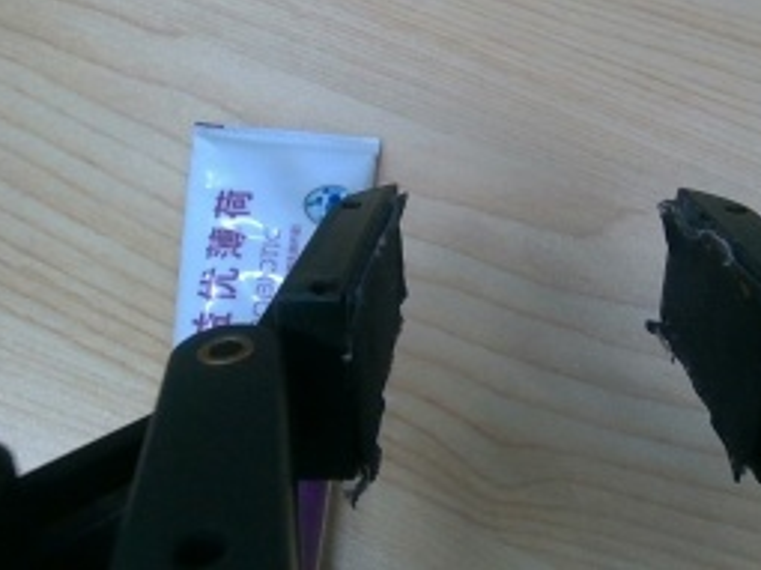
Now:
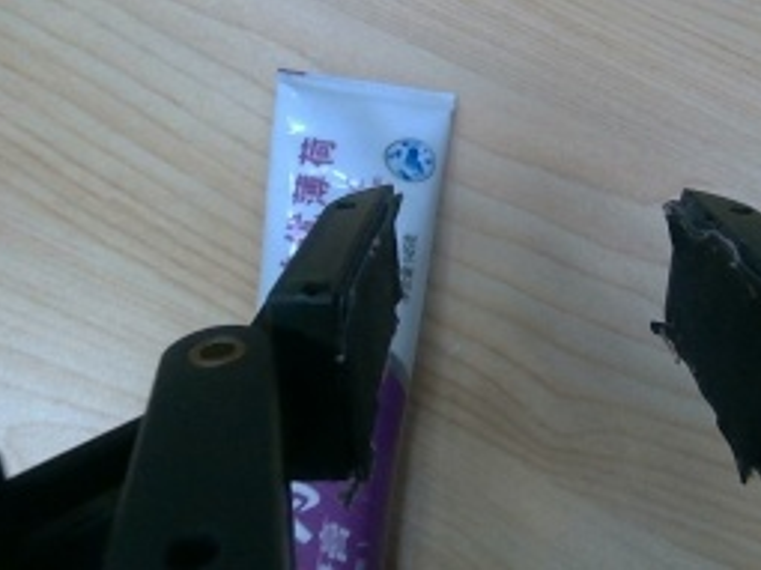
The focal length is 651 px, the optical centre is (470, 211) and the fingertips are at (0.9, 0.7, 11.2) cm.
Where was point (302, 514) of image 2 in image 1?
out of view
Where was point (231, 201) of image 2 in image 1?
[148, 260]
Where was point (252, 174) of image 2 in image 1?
[170, 231]
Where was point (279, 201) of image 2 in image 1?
[192, 256]
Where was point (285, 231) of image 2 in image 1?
[197, 287]
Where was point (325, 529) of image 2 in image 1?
out of view
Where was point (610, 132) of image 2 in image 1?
[540, 167]
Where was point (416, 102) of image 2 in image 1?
[339, 148]
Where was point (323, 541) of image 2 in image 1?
out of view
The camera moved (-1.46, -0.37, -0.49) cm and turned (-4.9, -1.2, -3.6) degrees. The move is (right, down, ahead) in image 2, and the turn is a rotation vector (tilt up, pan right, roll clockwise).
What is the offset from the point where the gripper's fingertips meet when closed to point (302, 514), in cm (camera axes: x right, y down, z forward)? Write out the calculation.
Same point in image 1: out of view, so can't triangulate
Depth by eye ≈ 12.3 cm
Right of the camera = (x - centre x) · depth / focal length = (302 - 470) · 12.3 / 651 = -3.2 cm
Down from the camera = (y - centre y) · depth / focal length = (514 - 211) · 12.3 / 651 = 5.7 cm
Offset = (right, down, depth) - fingertips = (-3.2, 5.7, 12.3) - (0.9, 0.7, 11.2) = (-4.1, 5.0, 1.1) cm
Between the fingers? no
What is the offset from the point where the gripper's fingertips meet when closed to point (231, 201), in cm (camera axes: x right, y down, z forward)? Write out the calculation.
Same point in image 1: (148, 260)
Lens distortion: small
Corrected for the turn = (148, 260) rotated by (4.9, 1.2, 3.6) degrees = (165, 184)
Parallax in x = 165 - 231 = -66 px
Pixels from centre = 165 - 470 = -305 px
Depth = (focal length · move right - pixels from centre · move ahead) / parallax = (651 · (-1.46) - (-305) · (-0.49)) / (-66) = (-950.46 - 149.45) / (-66) = -1099.91 / (-66) = 16.7 cm
Right of the camera = (x - centre x) · depth / focal length = (231 - 470) · 16.7 / 651 = -6.1 cm
Down from the camera = (y - centre y) · depth / focal length = (201 - 211) · 16.7 / 651 = -0.3 cm
Offset = (right, down, depth) - fingertips = (-6.1, -0.3, 16.7) - (0.9, 0.7, 11.2) = (-7.0, -1.0, 5.5) cm
Between the fingers? no
